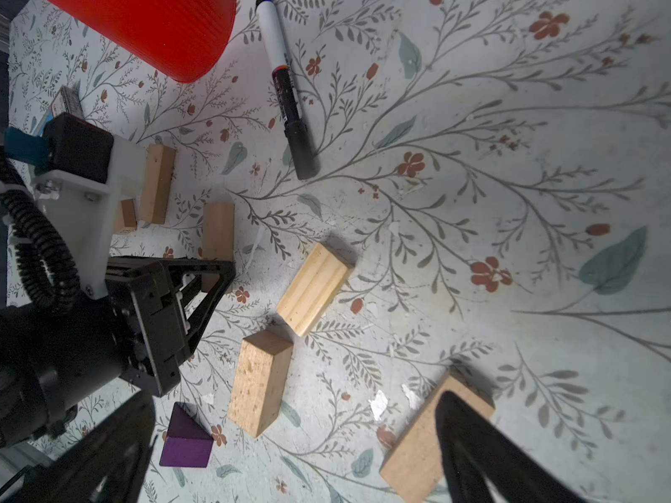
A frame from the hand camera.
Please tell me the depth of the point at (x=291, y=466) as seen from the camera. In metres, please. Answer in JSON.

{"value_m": 0.219}

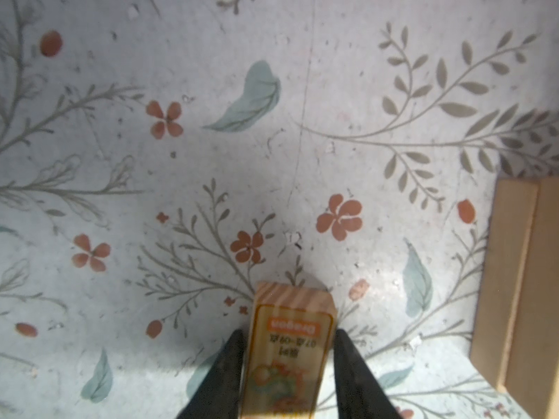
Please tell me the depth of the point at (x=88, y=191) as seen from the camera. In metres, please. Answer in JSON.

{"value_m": 0.086}

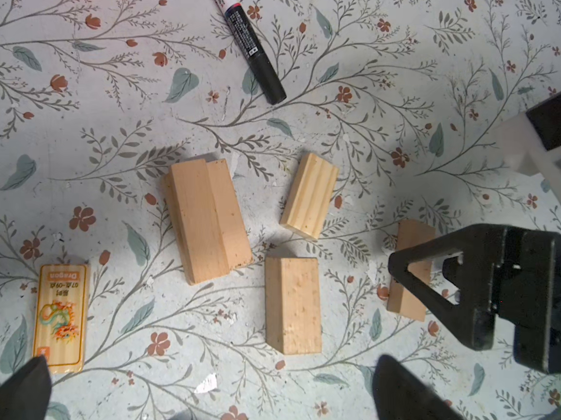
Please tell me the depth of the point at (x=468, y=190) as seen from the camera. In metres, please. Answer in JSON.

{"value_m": 0.364}

